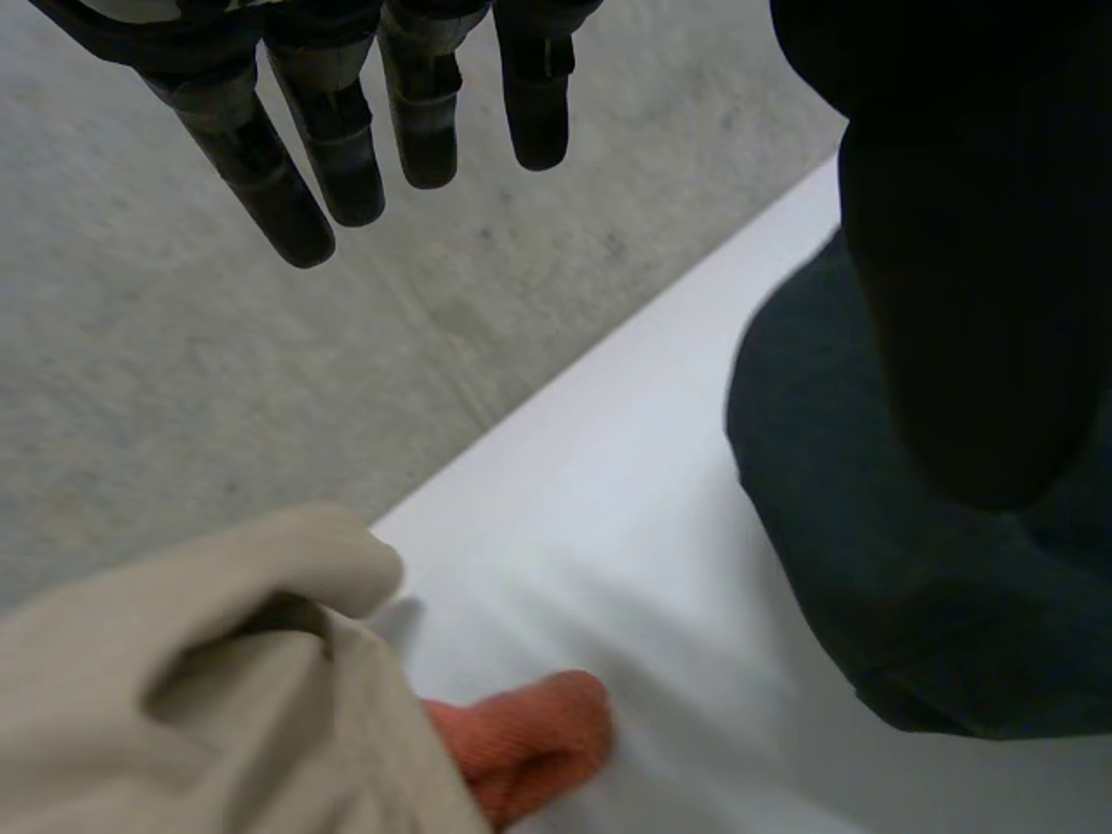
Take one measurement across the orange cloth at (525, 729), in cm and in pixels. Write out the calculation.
Real size ≈ 5.7 cm
Edges: (460, 767), (602, 686)
Size in pixels = √((602 - 460)² + (767 - 686)²) = 163 px
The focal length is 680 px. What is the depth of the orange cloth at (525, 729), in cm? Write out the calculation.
Depth = focal length × real size / size in pixels = 680 × 5.7 / 163 = 23.8 cm
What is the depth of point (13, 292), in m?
0.478
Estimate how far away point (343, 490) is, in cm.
59.7
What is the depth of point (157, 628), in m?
0.214
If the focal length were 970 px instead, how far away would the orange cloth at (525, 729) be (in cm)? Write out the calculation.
Depth = focal length × real size / size in pixels = 970 × 5.7 / 163 = 33.9 cm
